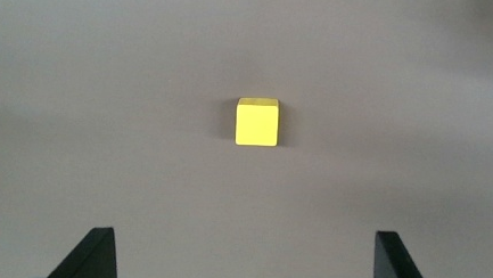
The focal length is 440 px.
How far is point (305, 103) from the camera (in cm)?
56.8
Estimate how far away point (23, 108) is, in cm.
57.3
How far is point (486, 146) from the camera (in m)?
0.57
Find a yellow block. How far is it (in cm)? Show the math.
Location: (256, 122)
Edges: (236, 121), (278, 121)
Span in the image = 278 - 236 = 42 px
Actual span ≈ 5.0 cm
Distance from the camera = focal length · actual span / span in the image = 440 · 5.0 / 42 = 52.4 cm
